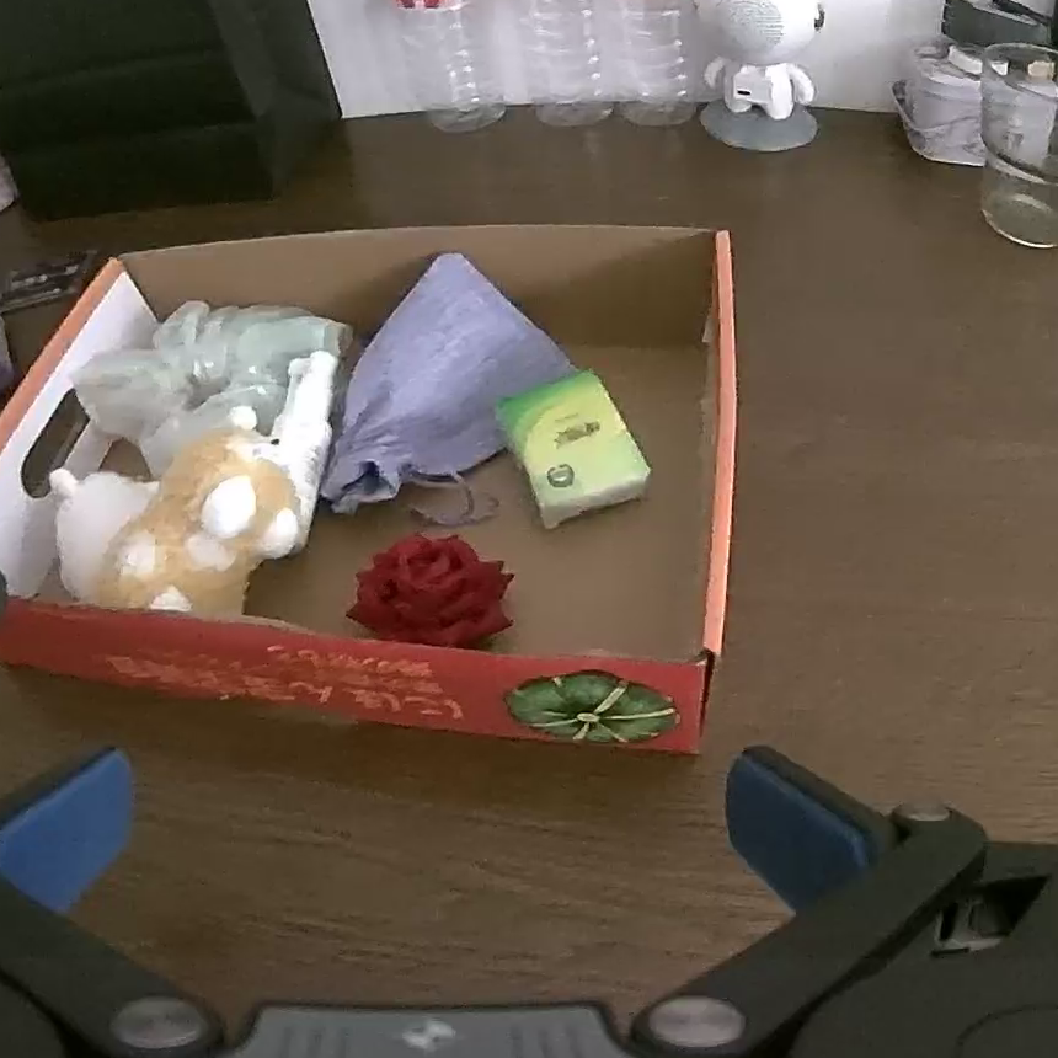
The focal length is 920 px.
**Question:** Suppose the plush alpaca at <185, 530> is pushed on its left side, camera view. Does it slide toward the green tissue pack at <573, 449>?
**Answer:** Yes.

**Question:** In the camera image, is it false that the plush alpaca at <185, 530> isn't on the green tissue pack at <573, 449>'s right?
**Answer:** No.

